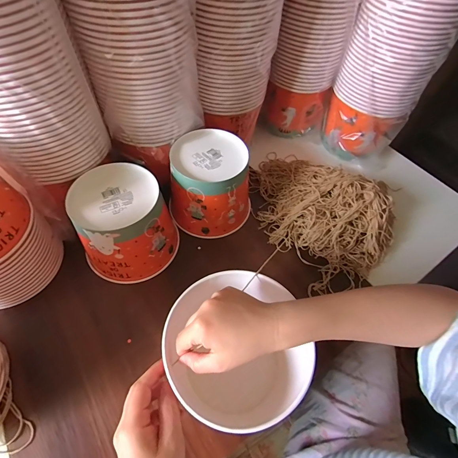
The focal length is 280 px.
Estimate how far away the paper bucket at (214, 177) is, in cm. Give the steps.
Endpoints: (210, 128), (210, 239)
Physical span ~ 20.2 cm
Span in the image = 239 - 128 = 111 px
Depth = focal length * physical span / span in the image = 280 * 20.2 / 111 = 51.0 cm
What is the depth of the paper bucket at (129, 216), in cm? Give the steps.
Endpoints: (98, 166), (146, 280)
Physical span ~ 20.1 cm
Span in the image = sqrt((146 - 98)**2 + (280 - 166)**2) = 124 px
Depth = focal length * physical span / span in the image = 280 * 20.1 / 124 = 45.4 cm
